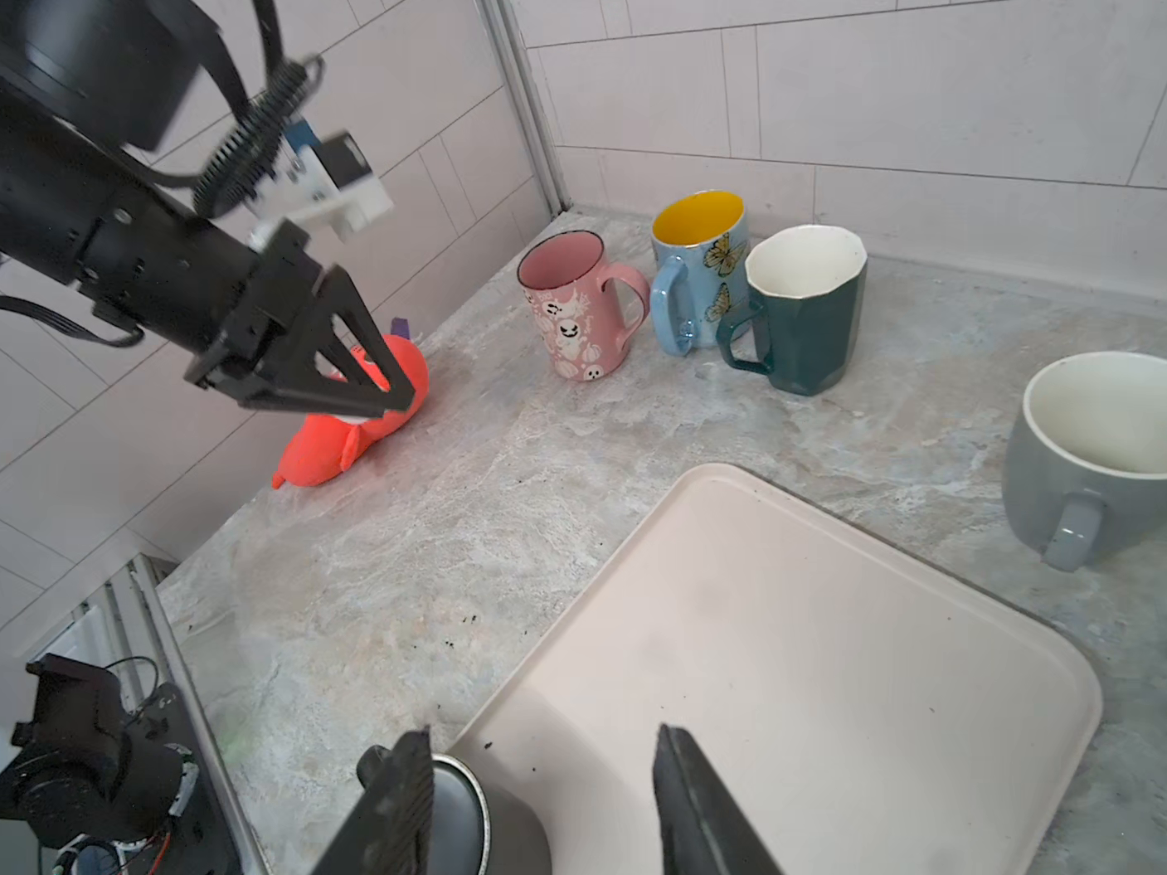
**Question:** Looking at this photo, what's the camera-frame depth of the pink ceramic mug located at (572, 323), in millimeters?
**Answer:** Around 536 millimeters.

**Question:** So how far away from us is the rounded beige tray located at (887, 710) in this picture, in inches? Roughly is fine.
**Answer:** It's 13 inches away.

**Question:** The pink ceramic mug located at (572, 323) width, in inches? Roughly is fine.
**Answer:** 4 inches or so.

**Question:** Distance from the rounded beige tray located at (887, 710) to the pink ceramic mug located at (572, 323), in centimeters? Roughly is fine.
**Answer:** approx 37 centimeters

